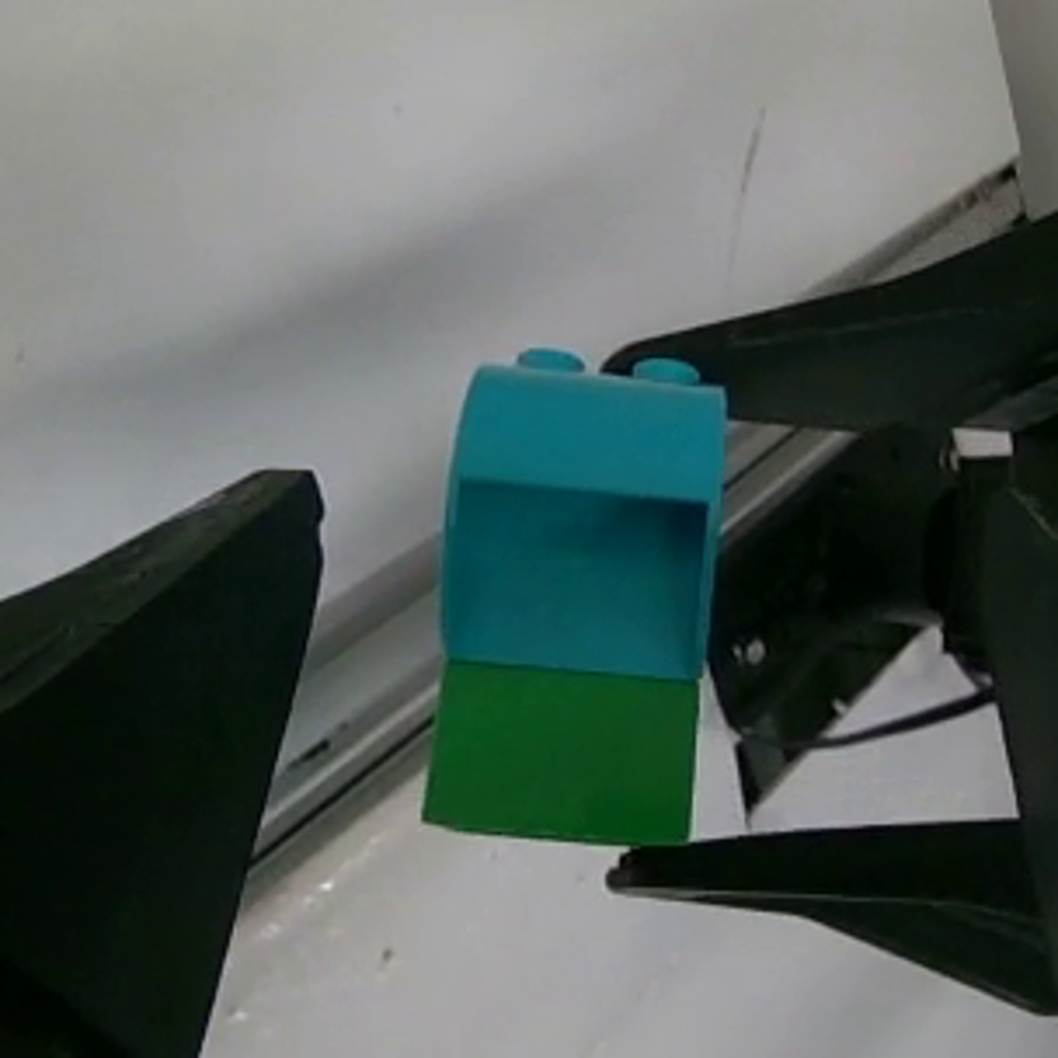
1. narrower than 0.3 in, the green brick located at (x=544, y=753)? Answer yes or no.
no
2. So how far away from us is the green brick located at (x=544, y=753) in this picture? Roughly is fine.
16 cm.
